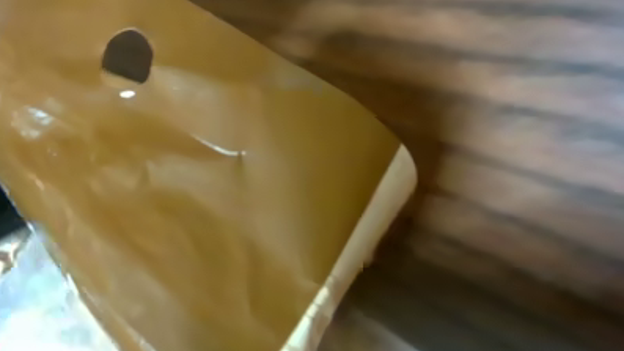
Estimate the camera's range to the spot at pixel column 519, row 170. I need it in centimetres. 7 centimetres
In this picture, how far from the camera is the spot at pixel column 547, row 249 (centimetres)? 7 centimetres
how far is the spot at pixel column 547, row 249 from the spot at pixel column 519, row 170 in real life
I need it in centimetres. 1 centimetre
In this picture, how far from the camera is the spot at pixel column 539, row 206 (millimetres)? 72 millimetres
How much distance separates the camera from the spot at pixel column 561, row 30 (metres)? 0.06 metres
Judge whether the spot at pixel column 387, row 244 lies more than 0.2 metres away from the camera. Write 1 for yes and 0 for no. 0
